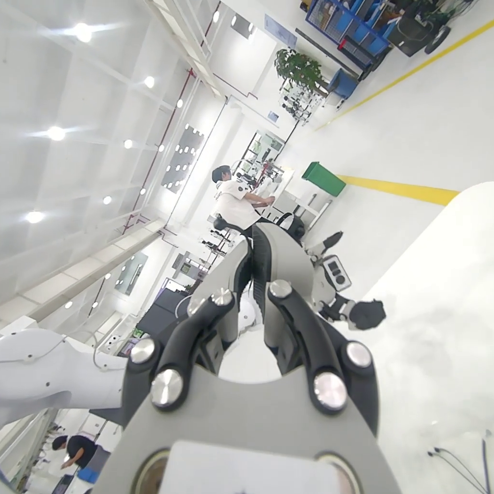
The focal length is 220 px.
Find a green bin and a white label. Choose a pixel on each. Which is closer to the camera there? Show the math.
Green bin: at (316, 173), depth ≈ 254.9 cm
White label: at (203, 475), depth ≈ 4.3 cm
Comparison: 4.3 < 254.9
Closer: white label
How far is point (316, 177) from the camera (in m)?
2.573
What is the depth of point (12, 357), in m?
0.328
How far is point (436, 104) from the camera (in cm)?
184.0
